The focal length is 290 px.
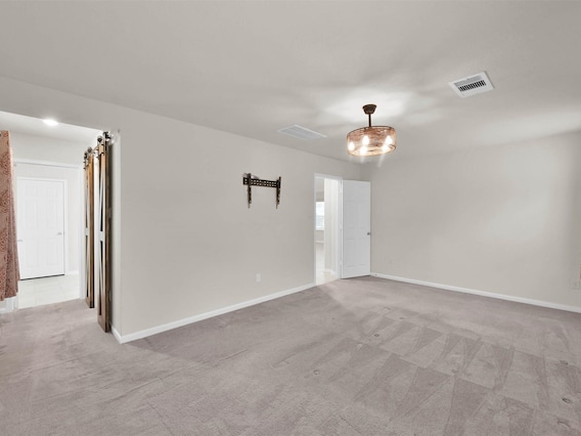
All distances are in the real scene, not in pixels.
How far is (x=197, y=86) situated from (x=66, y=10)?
105 centimetres

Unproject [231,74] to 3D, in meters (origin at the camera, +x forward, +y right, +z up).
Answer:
(2.43, -0.48, 1.18)

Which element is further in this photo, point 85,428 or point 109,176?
point 109,176

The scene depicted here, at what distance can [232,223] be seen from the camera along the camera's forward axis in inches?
167

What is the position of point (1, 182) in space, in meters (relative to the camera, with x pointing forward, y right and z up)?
(3.09, -2.90, 0.36)

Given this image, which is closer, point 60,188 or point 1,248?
point 1,248

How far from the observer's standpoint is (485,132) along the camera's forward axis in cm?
393

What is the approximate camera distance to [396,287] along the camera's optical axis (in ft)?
17.8

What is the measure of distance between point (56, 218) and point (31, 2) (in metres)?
5.76

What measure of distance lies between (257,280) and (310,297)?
3.11 feet

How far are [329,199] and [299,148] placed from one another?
6.69 feet

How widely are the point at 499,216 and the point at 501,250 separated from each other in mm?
554

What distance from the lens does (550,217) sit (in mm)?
4180

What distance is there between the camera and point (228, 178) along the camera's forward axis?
4179 mm

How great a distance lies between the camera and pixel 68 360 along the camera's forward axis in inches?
112

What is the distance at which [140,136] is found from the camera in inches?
132

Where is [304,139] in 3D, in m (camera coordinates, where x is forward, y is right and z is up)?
(4.42, 0.22, 1.18)

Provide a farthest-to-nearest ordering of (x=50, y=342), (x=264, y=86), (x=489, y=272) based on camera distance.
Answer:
(x=489, y=272) → (x=50, y=342) → (x=264, y=86)

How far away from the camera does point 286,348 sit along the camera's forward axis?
302cm

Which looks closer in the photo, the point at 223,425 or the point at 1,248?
the point at 223,425

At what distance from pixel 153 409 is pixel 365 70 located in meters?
2.96

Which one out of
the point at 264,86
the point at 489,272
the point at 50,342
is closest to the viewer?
the point at 264,86

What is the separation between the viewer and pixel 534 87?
2.51m
